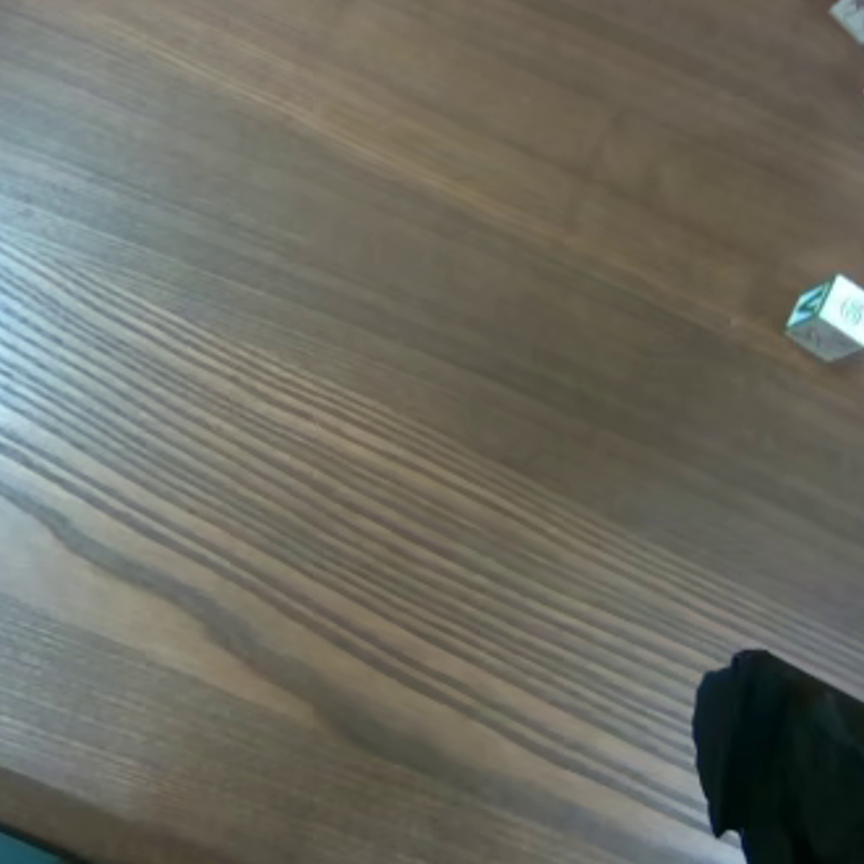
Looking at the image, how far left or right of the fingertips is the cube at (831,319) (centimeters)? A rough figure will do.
Maybe 27 cm to the right.
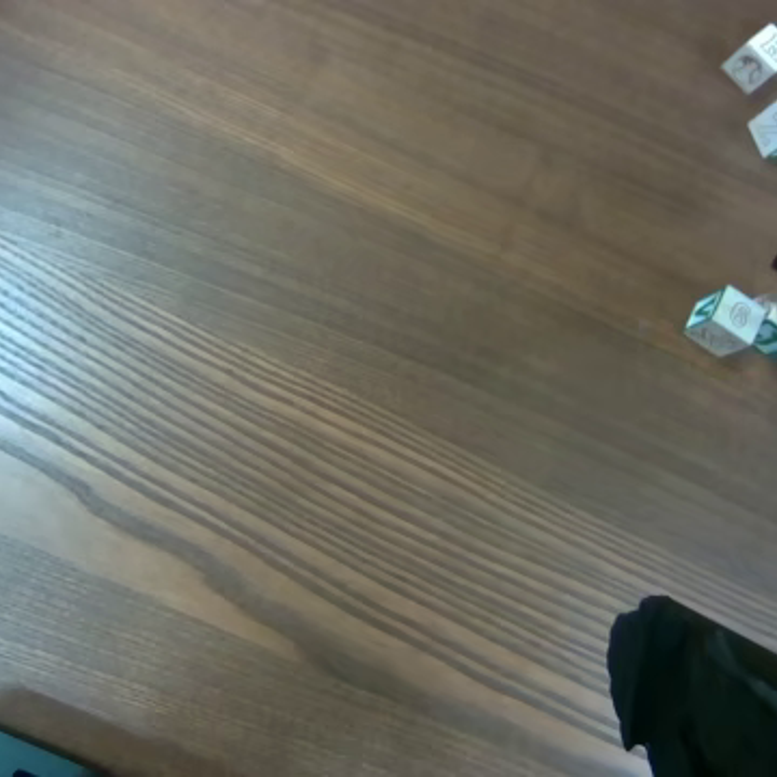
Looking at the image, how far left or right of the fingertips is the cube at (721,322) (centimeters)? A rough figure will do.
Maybe 27 cm to the right.
